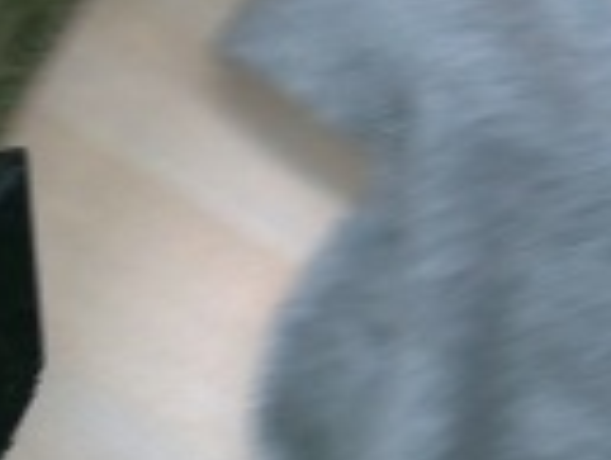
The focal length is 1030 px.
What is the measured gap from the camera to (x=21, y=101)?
0.666 ft

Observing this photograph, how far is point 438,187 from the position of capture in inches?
7.56

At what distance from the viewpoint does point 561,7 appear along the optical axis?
187mm

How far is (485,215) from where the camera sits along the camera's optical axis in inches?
7.51

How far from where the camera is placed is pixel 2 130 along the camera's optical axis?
0.203 metres

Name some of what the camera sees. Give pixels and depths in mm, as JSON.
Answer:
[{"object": "grey sock", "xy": [537, 291], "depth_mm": 189}]

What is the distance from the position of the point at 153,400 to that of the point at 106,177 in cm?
4.4

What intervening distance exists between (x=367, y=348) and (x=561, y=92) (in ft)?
0.196

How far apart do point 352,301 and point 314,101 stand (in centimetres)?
3.8

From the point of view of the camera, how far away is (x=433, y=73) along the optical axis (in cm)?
19.2

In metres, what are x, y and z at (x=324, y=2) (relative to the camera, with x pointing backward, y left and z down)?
(-0.195, -0.004, -0.044)

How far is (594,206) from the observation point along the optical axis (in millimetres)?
187

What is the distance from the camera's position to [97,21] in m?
0.203

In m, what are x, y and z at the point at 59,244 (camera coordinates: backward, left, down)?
(-0.205, 0.048, 0.002)

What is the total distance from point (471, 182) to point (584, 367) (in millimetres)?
39
